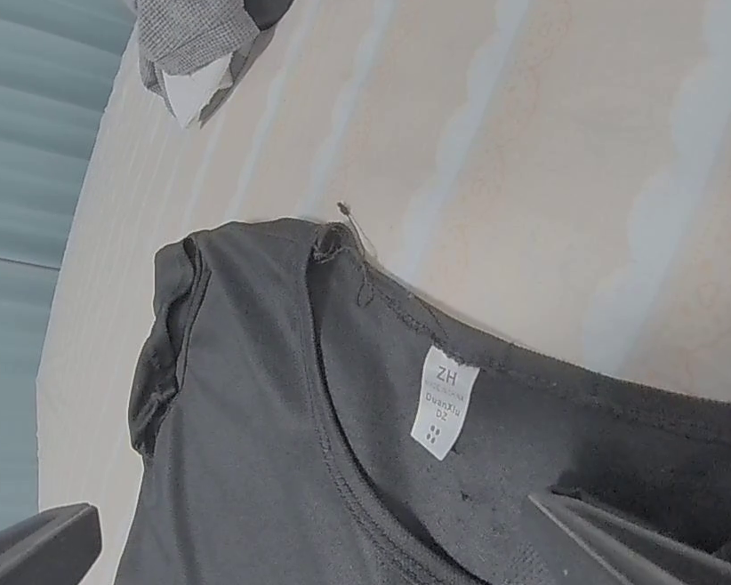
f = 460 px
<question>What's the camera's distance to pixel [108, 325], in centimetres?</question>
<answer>Approximately 51.3cm.</answer>
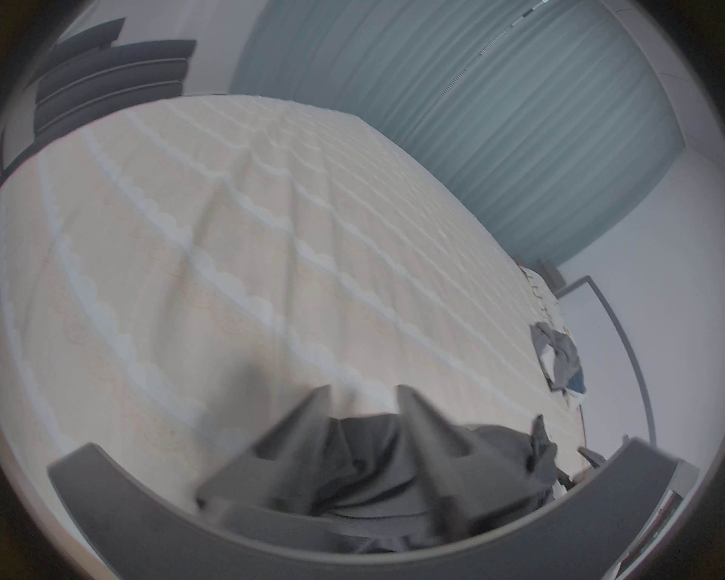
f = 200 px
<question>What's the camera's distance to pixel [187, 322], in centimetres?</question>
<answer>Approximately 9.5cm.</answer>
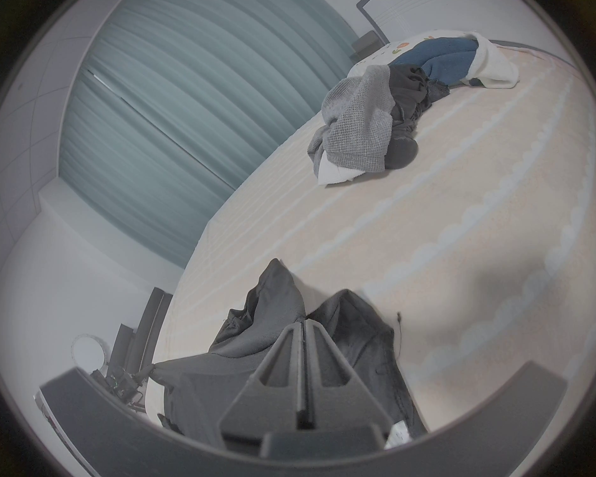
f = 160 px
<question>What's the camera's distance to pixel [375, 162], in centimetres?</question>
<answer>Approximately 18.2cm.</answer>
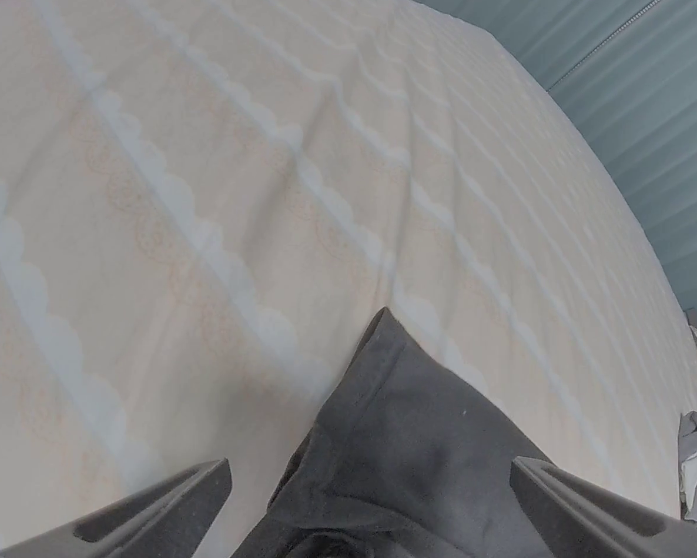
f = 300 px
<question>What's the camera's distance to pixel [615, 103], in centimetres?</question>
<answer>Approximately 90.4cm.</answer>
